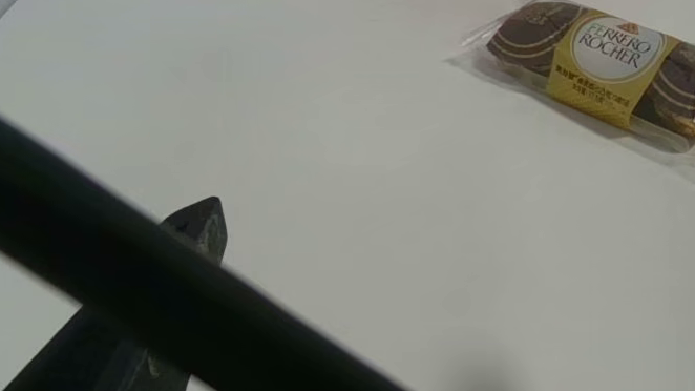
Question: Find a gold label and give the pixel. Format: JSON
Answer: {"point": [623, 66]}

